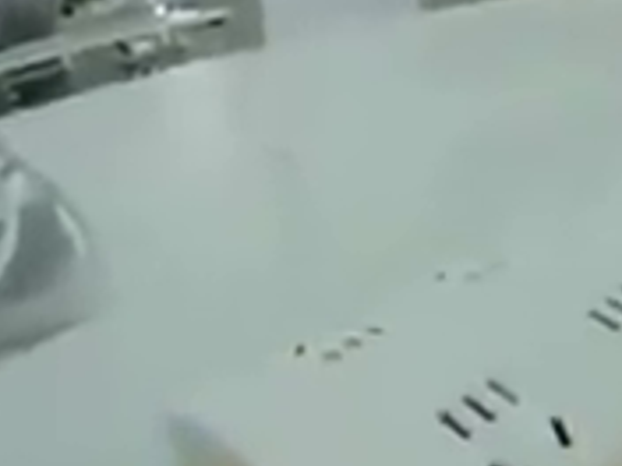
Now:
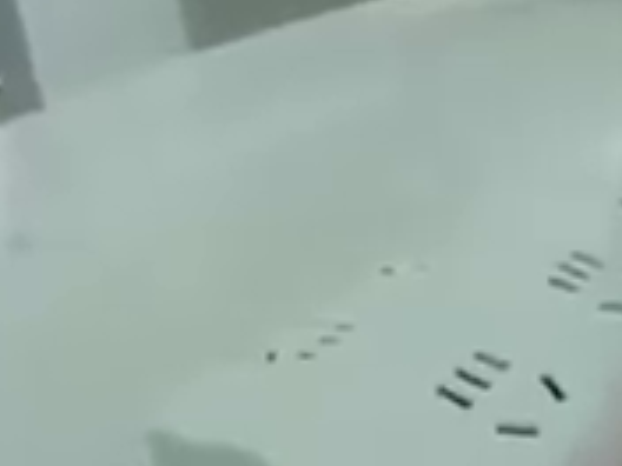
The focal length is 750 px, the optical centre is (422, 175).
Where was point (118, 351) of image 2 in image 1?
[429, 270]
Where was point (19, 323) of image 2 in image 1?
[309, 233]
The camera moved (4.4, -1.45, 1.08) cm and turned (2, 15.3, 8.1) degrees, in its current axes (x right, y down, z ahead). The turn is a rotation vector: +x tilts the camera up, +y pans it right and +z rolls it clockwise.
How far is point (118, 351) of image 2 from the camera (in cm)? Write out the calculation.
Match in image 1: (429, 270)
Lens distortion: too large to triangulate
Depth ~ 23.5 cm
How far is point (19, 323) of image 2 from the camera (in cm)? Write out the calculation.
Match in image 1: (309, 233)
Lens distortion: too large to triangulate
Depth ~ 26.9 cm
